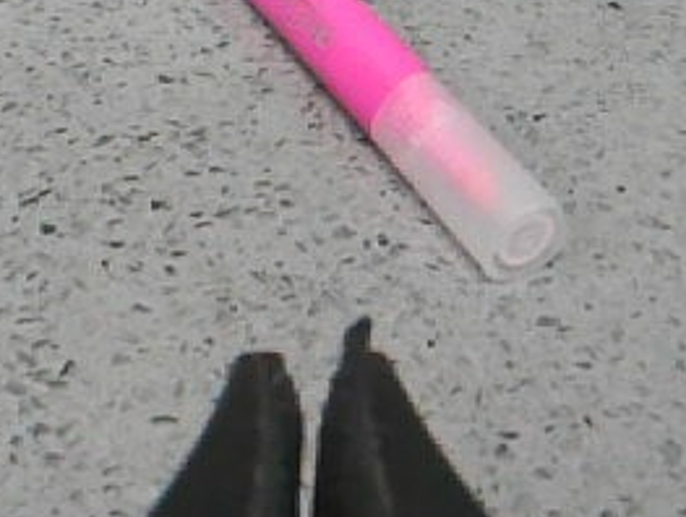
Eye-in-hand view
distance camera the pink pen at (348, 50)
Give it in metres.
about 0.224 m

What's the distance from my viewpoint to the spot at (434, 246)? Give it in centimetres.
about 20.5 cm

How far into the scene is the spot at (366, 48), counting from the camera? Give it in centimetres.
about 22.3 cm

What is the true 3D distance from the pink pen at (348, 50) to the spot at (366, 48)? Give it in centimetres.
about 0.3 cm

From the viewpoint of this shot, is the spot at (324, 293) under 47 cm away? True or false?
true

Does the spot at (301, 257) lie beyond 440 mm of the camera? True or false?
false

